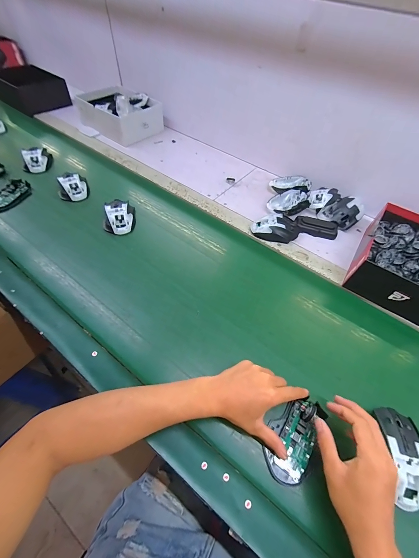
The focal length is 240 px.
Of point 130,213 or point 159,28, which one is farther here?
point 159,28

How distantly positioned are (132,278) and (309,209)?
50.5cm

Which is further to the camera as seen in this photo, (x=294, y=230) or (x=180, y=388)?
(x=294, y=230)

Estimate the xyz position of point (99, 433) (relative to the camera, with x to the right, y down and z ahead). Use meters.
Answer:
(-0.135, 0.190, 0.295)

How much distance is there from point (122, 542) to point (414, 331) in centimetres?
65.4

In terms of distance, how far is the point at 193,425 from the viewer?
1.171 ft

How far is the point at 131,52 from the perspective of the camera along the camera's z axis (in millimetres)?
876

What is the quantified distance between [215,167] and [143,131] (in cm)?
29.7

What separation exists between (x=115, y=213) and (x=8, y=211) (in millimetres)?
272

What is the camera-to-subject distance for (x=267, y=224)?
0.58 meters

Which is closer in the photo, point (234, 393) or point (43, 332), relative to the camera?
point (234, 393)

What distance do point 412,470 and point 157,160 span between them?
897 mm

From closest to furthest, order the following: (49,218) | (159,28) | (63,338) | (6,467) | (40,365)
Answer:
1. (6,467)
2. (63,338)
3. (49,218)
4. (159,28)
5. (40,365)

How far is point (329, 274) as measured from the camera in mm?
544

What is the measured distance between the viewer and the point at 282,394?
333mm

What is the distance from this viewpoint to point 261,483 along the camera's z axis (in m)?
0.32

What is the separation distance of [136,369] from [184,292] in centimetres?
16.6

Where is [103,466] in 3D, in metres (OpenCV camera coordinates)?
(-0.391, 0.690, 0.883)

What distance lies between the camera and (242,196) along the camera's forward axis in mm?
700

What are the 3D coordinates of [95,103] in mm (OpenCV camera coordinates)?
(-395, -608, 830)

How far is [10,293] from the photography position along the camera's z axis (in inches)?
17.77

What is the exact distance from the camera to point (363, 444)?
0.930 feet

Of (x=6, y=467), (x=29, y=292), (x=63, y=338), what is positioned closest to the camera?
(x=6, y=467)
